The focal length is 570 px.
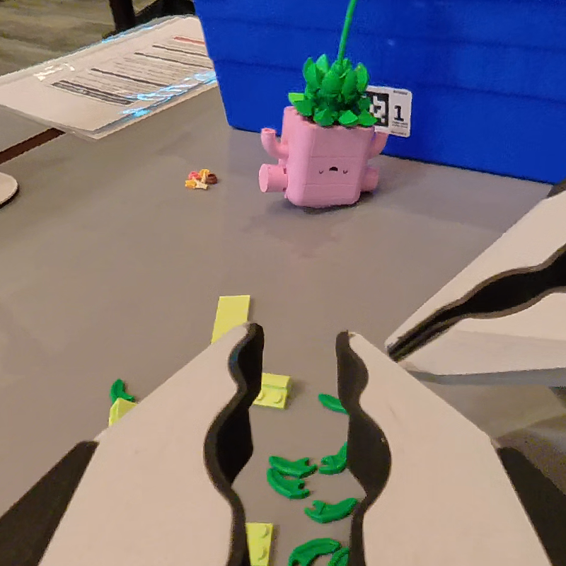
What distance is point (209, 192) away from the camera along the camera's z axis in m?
0.404

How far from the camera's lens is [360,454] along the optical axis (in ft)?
0.342

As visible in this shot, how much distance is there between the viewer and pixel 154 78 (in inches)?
23.65

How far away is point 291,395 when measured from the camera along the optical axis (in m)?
0.244

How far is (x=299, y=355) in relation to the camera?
0.264 m

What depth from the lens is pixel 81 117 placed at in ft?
1.739

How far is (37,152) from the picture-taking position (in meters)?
0.484

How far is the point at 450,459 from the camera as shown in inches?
3.41
